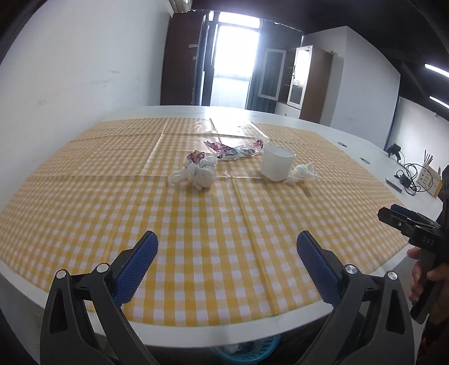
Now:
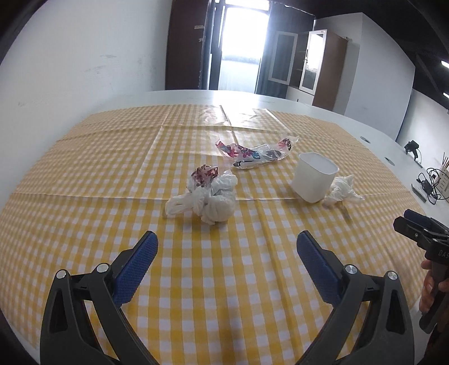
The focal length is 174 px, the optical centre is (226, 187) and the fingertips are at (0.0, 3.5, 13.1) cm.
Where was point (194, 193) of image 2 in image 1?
[188, 167]
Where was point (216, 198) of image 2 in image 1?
[202, 169]
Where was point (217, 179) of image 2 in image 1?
[204, 159]
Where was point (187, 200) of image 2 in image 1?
[183, 172]
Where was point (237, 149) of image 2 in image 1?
[220, 146]
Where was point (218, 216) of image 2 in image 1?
[204, 179]
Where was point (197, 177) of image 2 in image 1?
[190, 158]
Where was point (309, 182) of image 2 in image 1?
[271, 164]
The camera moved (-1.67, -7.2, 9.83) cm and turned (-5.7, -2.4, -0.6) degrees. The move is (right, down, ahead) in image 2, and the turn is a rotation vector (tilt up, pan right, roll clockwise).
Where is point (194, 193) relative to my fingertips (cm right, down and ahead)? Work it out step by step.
In image 1: (188, 167)
Lens distortion: small
Without the rotation = (188, 167) rotated by (5.7, 2.4, 0.6) degrees = (195, 149)
Disparity in y = 149 − 193 = -44 px
Pixels from centre = 149 − 187 = -38 px
Depth = (focal length × move down − pixels from centre × move ahead) / disparity = (174 × (-7.2) − (-38) × 9.83) / (-44) = (-1252.8 − (-373.54)) / (-44) = -879.26 / (-44) = 20.0 cm
Right of the camera = (x − centre x) × depth / focal length = (194 − 226) × 20.0 / 174 = -3.7 cm
Down from the camera = (y − centre y) × depth / focal length = (193 − 187) × 20.0 / 174 = 0.7 cm
Offset = (right, down, depth) − fingertips = (-3.7, 0.7, 20.0) − (0.0, 3.5, 13.1) = (-3.7, -2.8, 6.9) cm
Between the fingers? no
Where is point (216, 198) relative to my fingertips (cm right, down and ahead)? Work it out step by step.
In image 1: (202, 169)
Lens distortion: small
Without the rotation = (202, 169) rotated by (5.7, 2.4, 0.6) degrees = (209, 151)
Disparity in y = 151 − 198 = -47 px
Pixels from centre = 151 − 187 = -36 px
Depth = (focal length × move down − pixels from centre × move ahead) / disparity = (174 × (-7.2) − (-36) × 9.83) / (-47) = (-1252.8 − (-353.88)) / (-47) = -898.92 / (-47) = 19.1 cm
Right of the camera = (x − centre x) × depth / focal length = (216 − 226) × 19.1 / 174 = -1.1 cm
Down from the camera = (y − centre y) × depth / focal length = (198 − 187) × 19.1 / 174 = 1.2 cm
Offset = (right, down, depth) − fingertips = (-1.1, 1.2, 19.1) − (0.0, 3.5, 13.1) = (-1.1, -2.3, 6.0) cm
Between the fingers? no
